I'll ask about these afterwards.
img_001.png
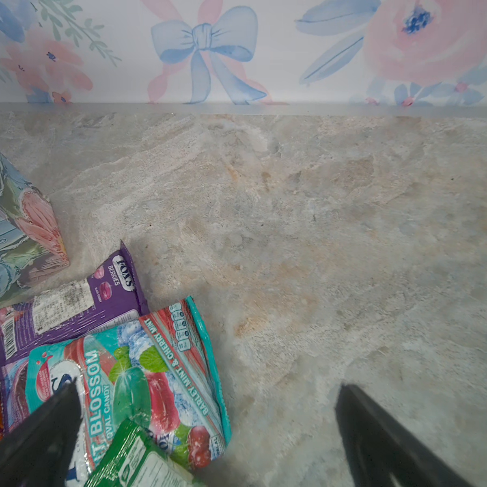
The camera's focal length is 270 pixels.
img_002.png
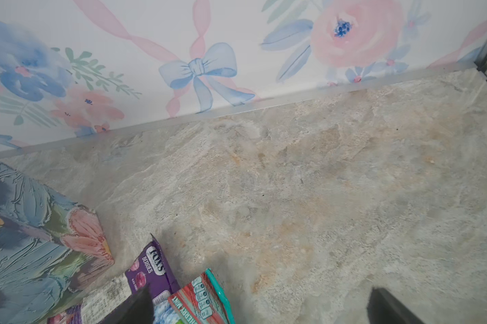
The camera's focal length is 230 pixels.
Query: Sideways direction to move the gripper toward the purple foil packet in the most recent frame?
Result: left
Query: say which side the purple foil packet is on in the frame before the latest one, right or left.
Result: left
